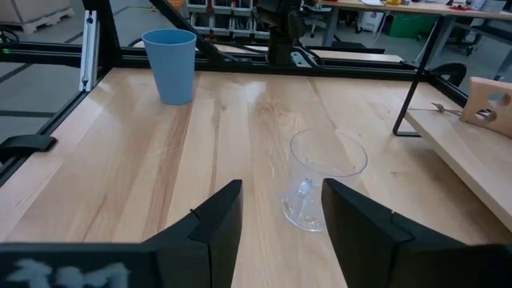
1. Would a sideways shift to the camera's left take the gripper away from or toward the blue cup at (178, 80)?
toward
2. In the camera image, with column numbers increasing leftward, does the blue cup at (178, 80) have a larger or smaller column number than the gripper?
larger
